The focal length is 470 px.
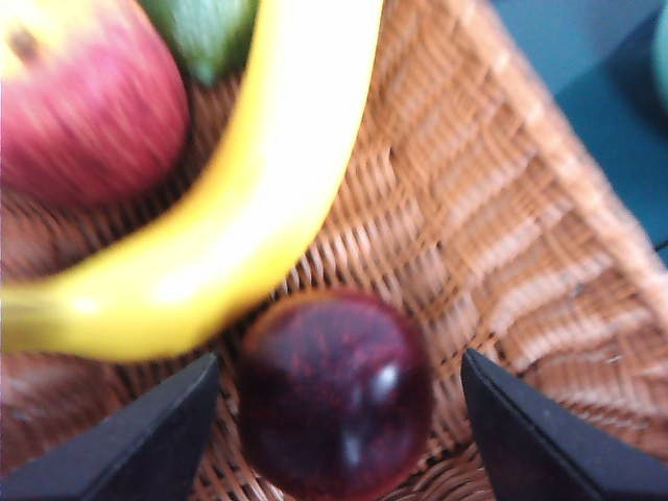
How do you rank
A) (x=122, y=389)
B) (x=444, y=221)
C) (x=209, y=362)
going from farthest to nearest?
(x=444, y=221) → (x=122, y=389) → (x=209, y=362)

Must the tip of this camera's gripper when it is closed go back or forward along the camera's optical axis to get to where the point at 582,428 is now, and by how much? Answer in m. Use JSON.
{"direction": "back", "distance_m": 0.040}

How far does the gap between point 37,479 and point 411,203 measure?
0.516ft

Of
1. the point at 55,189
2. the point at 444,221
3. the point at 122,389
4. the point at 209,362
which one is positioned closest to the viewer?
the point at 209,362

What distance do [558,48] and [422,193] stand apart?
0.376 ft

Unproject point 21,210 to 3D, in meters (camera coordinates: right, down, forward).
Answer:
(-0.111, -0.014, 0.165)

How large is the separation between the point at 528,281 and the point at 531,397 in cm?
7.9

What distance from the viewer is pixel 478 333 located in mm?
188

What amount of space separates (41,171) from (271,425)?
9.4cm

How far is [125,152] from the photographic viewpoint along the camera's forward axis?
142 millimetres

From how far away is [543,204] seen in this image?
15.3cm

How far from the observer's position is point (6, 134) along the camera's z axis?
0.126 m

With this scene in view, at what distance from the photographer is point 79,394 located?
15.2 cm

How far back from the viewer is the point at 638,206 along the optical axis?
0.215 m

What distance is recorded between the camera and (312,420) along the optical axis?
4.57 inches

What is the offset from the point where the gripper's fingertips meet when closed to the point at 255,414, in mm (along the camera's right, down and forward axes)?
(-24, 13, 1)

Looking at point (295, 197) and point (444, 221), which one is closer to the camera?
point (295, 197)

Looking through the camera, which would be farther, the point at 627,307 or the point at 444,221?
the point at 444,221

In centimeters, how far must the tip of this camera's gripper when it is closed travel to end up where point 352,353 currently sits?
0.6

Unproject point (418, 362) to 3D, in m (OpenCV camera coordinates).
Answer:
(0.021, 0.030, 0.128)

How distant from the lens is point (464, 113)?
16.7cm

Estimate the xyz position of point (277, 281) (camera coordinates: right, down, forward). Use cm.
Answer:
(-2.1, 1.0, 15.4)

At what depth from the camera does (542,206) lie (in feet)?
0.503

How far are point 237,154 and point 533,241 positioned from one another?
102 mm

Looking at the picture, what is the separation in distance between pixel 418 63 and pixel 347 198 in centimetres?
5.8

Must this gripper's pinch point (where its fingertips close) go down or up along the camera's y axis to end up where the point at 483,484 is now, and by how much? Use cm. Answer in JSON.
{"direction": "down", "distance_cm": 4.6}
